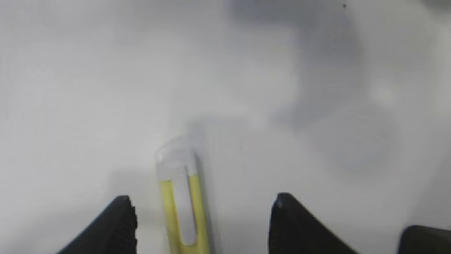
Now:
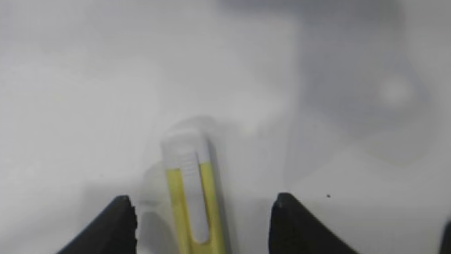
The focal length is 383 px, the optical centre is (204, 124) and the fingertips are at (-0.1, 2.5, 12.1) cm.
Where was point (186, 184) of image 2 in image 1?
[176, 194]
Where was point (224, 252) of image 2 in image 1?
out of view
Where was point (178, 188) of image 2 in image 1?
[169, 197]
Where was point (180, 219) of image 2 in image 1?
[170, 224]
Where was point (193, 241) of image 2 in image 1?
[182, 243]
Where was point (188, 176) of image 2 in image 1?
[178, 187]
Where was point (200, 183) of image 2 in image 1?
[188, 194]
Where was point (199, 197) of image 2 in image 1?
[187, 205]
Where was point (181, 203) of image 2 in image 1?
[171, 210]
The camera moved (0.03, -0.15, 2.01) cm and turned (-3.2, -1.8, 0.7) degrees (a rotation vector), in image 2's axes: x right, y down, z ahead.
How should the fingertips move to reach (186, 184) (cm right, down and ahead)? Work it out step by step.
Match in image 1: (176, 194)
Lens distortion: small
Corrected for the turn = (176, 194) rotated by (3.2, 1.8, -0.7) degrees = (189, 172)
Shift in y = 172 - 184 = -12 px
Pixels from centre = 172 - 124 = 48 px
Depth = (focal length · move down - pixels from centre · move ahead) / shift = (383 · (-0.15) - 48 · 2.01) / (-12) = (-57.45 - 96.48) / (-12) = -153.93 / (-12) = 12.8 cm
Right of the camera = (x - centre x) · depth / focal length = (186 - 204) · 12.8 / 383 = -0.6 cm
Down from the camera = (y - centre y) · depth / focal length = (184 - 124) · 12.8 / 383 = 2.0 cm
Offset = (right, down, depth) - fingertips = (-0.6, 2.0, 12.8) - (-0.1, 2.5, 12.1) = (-0.5, -0.5, 0.7) cm
Would closing now pinch that exact spot? maybe
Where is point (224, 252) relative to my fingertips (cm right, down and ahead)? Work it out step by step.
Match in image 1: out of view, so can't triangulate
Depth ≈ 13.1 cm
Right of the camera = (x - centre x) · depth / focal length = (224 - 204) · 13.1 / 383 = 0.7 cm
Down from the camera = (y - centre y) · depth / focal length = (252 - 124) · 13.1 / 383 = 4.4 cm
Offset = (right, down, depth) - fingertips = (0.7, 4.4, 13.1) - (-0.1, 2.5, 12.1) = (0.8, 1.9, 1.0) cm
Would closing now pinch that exact spot? no
